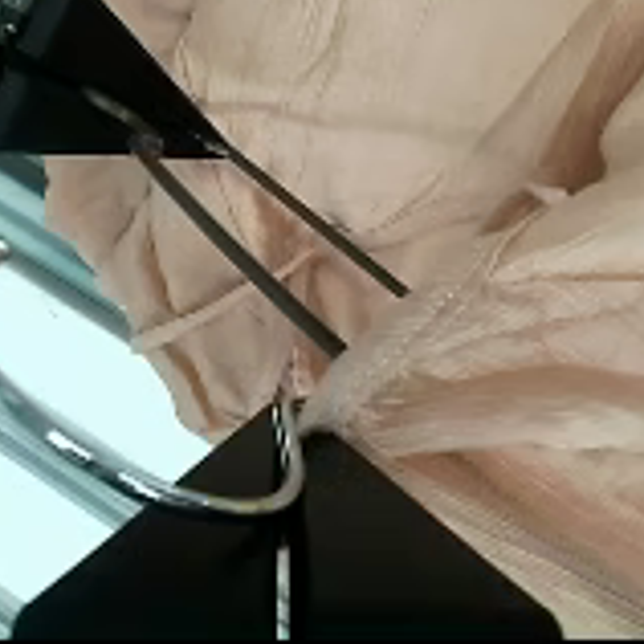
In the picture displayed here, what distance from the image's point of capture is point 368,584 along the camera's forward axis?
0.344ft

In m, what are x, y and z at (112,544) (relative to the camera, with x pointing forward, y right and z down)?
(0.109, -0.025, 0.026)

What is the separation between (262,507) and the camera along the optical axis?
0.123 metres

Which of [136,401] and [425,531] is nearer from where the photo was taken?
[425,531]

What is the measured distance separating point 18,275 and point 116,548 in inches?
17.63

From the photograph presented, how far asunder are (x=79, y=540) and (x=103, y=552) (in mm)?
470

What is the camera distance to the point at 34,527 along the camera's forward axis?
55.7 cm

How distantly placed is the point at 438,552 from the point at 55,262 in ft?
1.438

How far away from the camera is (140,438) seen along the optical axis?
1.697ft

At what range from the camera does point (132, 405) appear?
0.515 metres

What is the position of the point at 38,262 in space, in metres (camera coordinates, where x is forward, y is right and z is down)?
(0.520, -0.159, -0.033)

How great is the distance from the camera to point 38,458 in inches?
21.37

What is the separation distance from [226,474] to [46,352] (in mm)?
423

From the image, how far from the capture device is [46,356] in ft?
1.738

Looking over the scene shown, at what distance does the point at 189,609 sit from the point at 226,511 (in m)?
0.023

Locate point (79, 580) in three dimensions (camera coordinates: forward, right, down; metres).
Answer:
(0.100, -0.026, 0.028)

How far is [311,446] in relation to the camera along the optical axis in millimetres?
146

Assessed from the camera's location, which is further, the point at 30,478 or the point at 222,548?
the point at 30,478

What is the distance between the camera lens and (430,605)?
0.332 feet

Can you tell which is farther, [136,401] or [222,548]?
[136,401]
